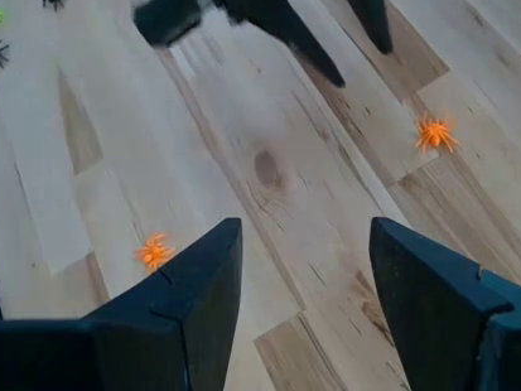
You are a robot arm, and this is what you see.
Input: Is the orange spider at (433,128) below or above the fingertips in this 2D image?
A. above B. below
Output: A
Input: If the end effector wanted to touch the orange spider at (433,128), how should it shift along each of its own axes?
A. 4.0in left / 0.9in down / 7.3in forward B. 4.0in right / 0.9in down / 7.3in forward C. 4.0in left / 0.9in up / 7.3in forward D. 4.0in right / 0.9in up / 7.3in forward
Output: B
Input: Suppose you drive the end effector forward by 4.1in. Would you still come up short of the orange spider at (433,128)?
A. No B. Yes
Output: B
